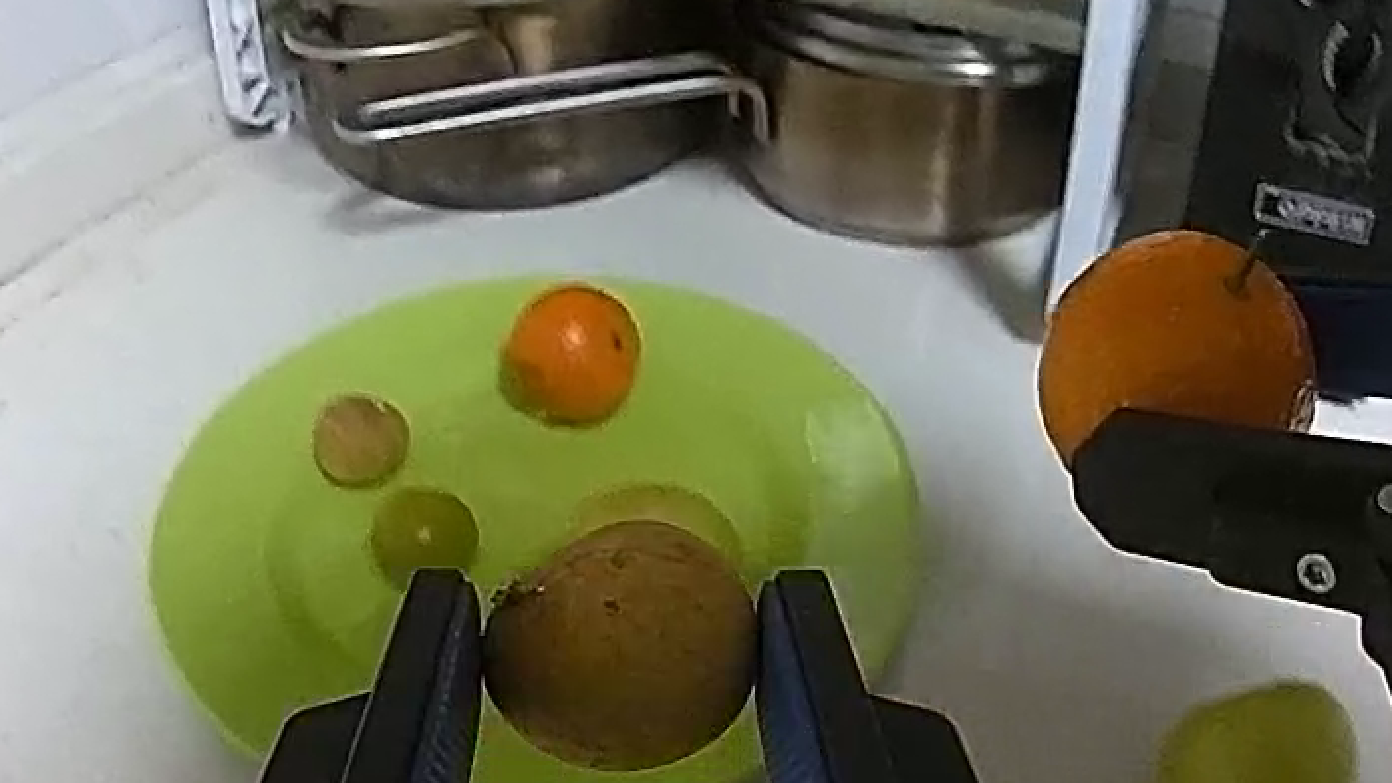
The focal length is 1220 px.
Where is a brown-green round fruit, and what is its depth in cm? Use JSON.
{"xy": [622, 646], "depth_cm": 11.1}
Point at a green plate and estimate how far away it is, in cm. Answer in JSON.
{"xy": [831, 477], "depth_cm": 35.1}
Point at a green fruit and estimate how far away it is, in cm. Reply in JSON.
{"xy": [1257, 776], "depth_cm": 22.2}
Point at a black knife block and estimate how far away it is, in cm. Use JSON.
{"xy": [1347, 60], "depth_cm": 32.8}
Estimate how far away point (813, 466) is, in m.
0.358
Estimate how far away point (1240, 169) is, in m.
0.370
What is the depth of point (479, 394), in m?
0.405
